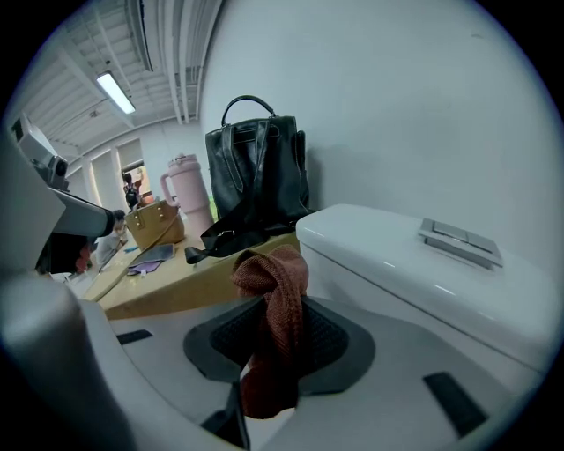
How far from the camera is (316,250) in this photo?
0.16m

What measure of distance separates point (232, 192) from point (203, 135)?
320.0 centimetres

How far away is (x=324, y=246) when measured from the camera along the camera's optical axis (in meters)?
0.14

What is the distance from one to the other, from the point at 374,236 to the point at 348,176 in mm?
238

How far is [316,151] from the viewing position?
35.4cm

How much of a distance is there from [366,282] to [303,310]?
2.60 inches

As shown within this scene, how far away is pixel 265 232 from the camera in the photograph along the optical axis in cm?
32.0

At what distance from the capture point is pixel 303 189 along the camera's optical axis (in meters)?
0.35

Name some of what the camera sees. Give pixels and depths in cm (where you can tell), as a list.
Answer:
- rust-brown cloth (274, 300): 8.9 cm
- flat metal flush plate (460, 243)
- strip light (114, 92)

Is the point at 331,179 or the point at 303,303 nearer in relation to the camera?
the point at 303,303

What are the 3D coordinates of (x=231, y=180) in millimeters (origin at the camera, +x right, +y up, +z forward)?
(-120, 113, 295)

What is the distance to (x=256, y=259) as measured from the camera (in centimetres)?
11.2

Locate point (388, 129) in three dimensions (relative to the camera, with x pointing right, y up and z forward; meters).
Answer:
(0.207, 0.190, 0.183)

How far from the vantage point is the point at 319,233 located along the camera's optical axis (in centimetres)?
14.9

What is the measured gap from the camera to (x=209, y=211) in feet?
1.25

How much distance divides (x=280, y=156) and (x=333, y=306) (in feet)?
1.05

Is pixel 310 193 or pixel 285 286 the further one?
pixel 310 193

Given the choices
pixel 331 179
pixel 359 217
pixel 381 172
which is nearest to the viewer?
pixel 359 217
